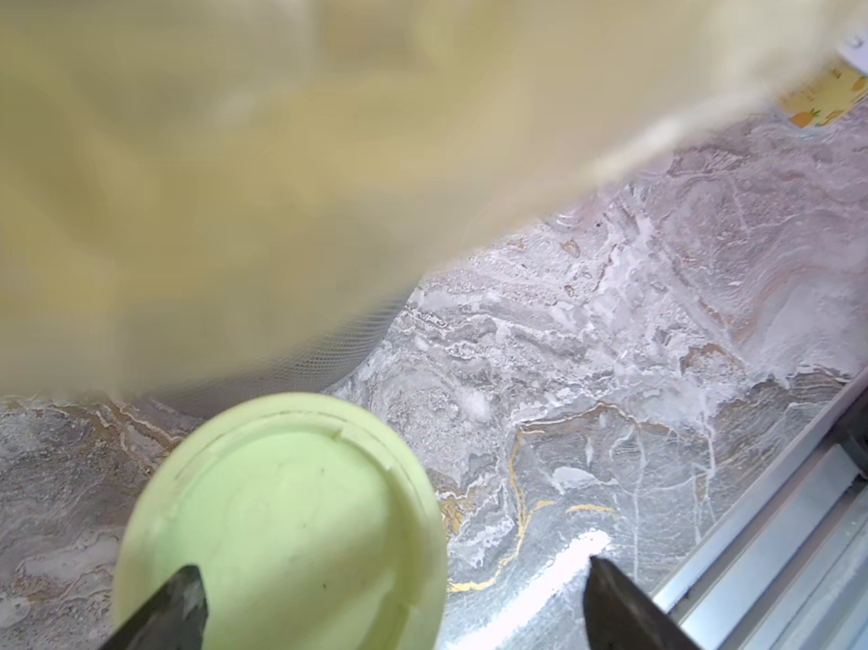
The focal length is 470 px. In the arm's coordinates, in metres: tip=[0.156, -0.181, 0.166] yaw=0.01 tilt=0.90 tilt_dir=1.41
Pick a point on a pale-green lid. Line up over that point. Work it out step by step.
Pale-green lid: pixel (298, 523)
Spot straight below the gripper: (368, 572)
Gap right in the image ≈ -0.020 m
Gap up in the image ≈ 0.011 m
Image right, in the arm's axes = (cos(yaw), sin(yaw)) = (cos(0.01), sin(0.01)) = (1.000, 0.010)
Image up, in the arm's axes = (-sin(yaw), cos(yaw)) = (-0.010, 1.000)
Move = gap right × image right + gap up × image up = -0.020 × (1.000, 0.010) + 0.011 × (-0.010, 1.000) = (-0.020, 0.011) m
Target = tip + move = (0.156, -0.181) + (-0.020, 0.011) = (0.136, -0.170) m
Length of the move = √((-0.020)² + 0.011²) = 0.023 m
Already lined up (within 0.02 m)? 0.023 ≥ 0.02, so no
